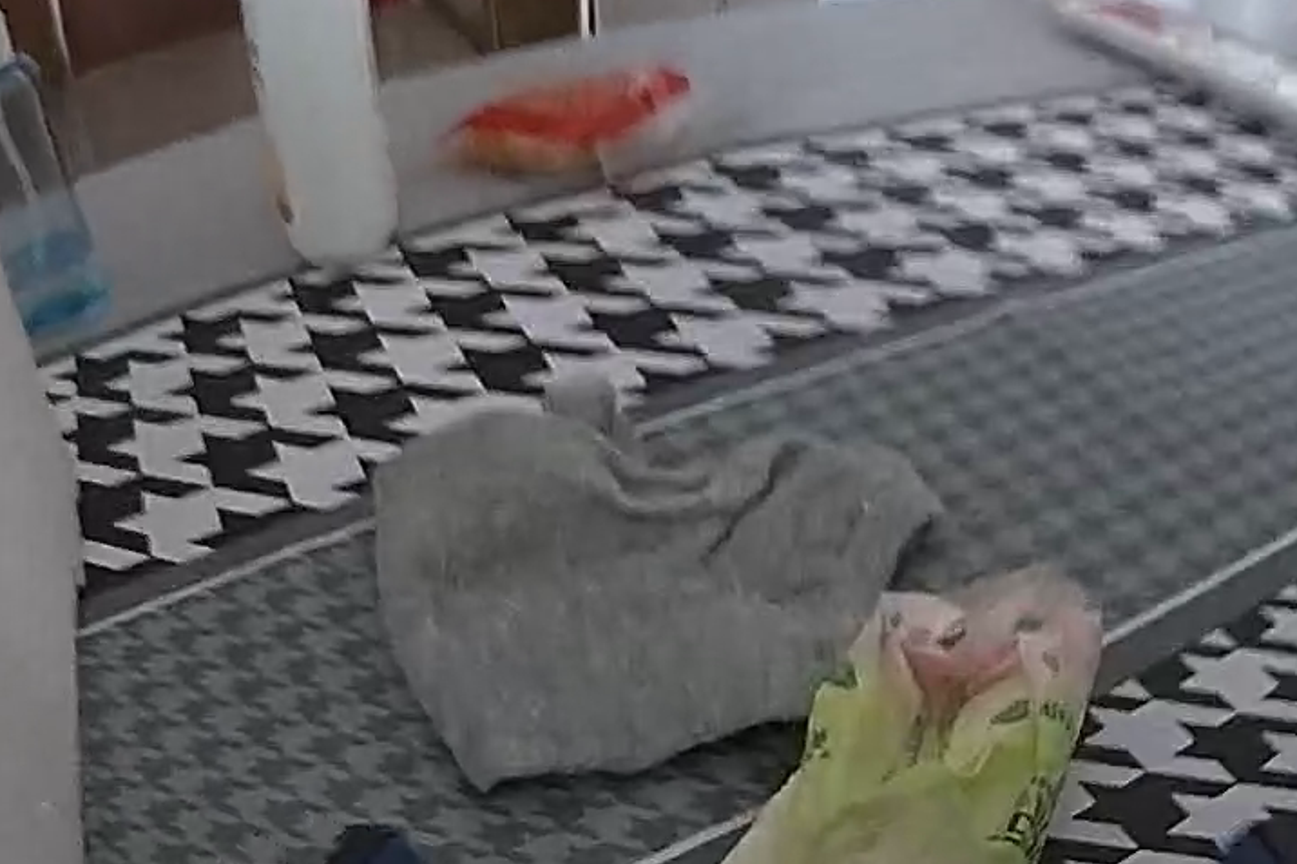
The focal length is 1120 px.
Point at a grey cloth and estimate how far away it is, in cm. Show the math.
Location: (593, 595)
Edge pixels: (383, 605), (908, 546)
Apparent size = sqrt((908 - 383)^2 + (605 - 546)^2) = 528 px
Physical size ≈ 10.0 cm
Depth = focal length * physical size / apparent size = 1120 * 10.0 / 528 = 21.2 cm
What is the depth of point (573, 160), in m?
0.344
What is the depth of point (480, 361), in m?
0.273
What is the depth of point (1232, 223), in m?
0.350
